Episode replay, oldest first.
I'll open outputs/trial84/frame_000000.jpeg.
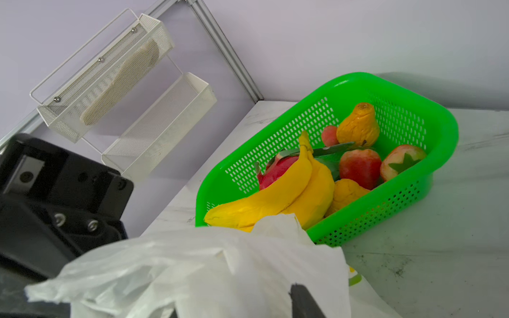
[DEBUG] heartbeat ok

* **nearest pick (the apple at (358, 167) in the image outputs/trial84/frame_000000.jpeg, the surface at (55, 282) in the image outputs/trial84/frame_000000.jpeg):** the surface at (55, 282) in the image outputs/trial84/frame_000000.jpeg
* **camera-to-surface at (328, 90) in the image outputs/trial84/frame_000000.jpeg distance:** 45.7 cm
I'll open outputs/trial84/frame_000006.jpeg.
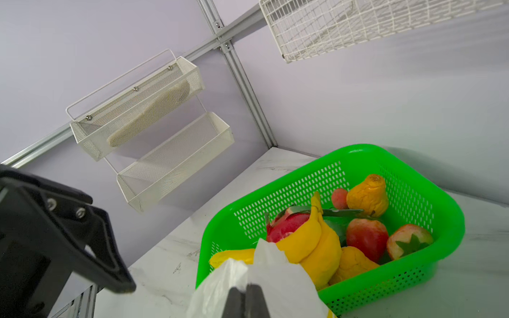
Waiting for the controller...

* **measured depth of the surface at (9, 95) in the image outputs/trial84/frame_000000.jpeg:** 53.2 cm
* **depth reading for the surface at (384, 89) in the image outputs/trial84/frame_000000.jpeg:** 36.2 cm
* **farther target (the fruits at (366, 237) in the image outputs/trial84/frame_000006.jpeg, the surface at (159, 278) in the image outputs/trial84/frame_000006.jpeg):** the surface at (159, 278) in the image outputs/trial84/frame_000006.jpeg
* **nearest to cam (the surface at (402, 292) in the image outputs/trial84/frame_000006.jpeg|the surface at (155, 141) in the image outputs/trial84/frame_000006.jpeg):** the surface at (402, 292) in the image outputs/trial84/frame_000006.jpeg
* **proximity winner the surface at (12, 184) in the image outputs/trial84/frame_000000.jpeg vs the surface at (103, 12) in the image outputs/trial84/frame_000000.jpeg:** the surface at (12, 184) in the image outputs/trial84/frame_000000.jpeg
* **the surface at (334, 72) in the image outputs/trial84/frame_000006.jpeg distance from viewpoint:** 51.0 cm
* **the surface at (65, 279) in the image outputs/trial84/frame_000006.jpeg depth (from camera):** 16.2 cm
